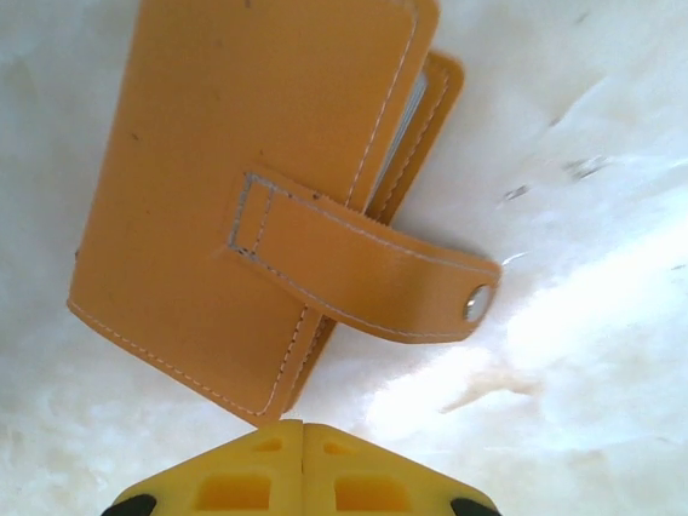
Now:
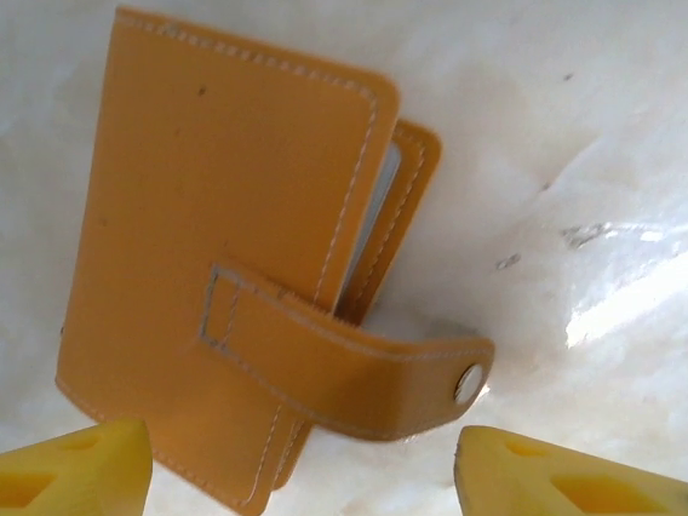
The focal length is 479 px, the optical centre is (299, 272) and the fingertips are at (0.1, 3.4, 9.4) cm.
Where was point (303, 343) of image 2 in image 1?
[335, 242]
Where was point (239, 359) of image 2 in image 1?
[268, 264]
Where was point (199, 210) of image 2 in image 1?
[239, 120]
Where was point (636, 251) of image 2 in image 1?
[633, 183]
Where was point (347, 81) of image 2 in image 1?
out of view
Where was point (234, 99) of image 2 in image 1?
[283, 11]
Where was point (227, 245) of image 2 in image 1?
[262, 154]
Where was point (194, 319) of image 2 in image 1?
[223, 228]
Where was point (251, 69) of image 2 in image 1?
out of view
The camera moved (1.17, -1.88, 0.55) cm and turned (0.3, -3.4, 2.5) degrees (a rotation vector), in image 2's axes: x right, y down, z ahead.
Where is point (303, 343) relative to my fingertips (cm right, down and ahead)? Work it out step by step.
Match in image 1: (335, 242)
Lens distortion: small
With the camera's turn undone = (335, 242) rotated by (-0.3, 3.4, -2.5) degrees = (362, 242)
Shift in y = 242 − 343 = -101 px
Pixels from centre = 242 − 272 = -30 px
Depth = (focal length × move down − pixels from centre × move ahead) / shift = (479 × (-1.88) − (-30) × 0.55) / (-101) = (-900.52 − (-16.5)) / (-101) = -884.02 / (-101) = 8.8 cm
Right of the camera = (x − centre x) × depth / focal length = (303 − 299) × 8.8 / 479 = 0.1 cm
Down from the camera = (y − centre y) × depth / focal length = (343 − 272) × 8.8 / 479 = 1.3 cm
Offset = (right, down, depth) − fingertips = (0.1, 1.3, 8.8) − (0.1, 3.4, 9.4) = (0.0, -2.1, -0.6) cm
Would the fingertips close on that exact spot? no
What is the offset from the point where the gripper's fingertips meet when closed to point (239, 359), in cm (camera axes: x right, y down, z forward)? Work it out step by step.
Match in image 1: (268, 264)
Lens distortion: small
With the camera's turn undone = (268, 264) rotated by (-0.3, 3.4, -2.5) degrees = (296, 267)
Shift in y = 267 − 359 = -92 px
Pixels from centre = 267 − 272 = -5 px
Depth = (focal length × move down − pixels from centre × move ahead) / shift = (479 × (-1.88) − (-5) × 0.55) / (-92) = (-900.52 − (-2.75)) / (-92) = -897.77 / (-92) = 9.8 cm
Right of the camera = (x − centre x) × depth / focal length = (239 − 299) × 9.8 / 479 = -1.2 cm
Down from the camera = (y − centre y) × depth / focal length = (359 − 272) × 9.8 / 479 = 1.8 cm
Offset = (right, down, depth) − fingertips = (-1.2, 1.8, 9.8) − (0.1, 3.4, 9.4) = (-1.3, -1.6, 0.4) cm
Would the fingertips close on that exact spot? maybe
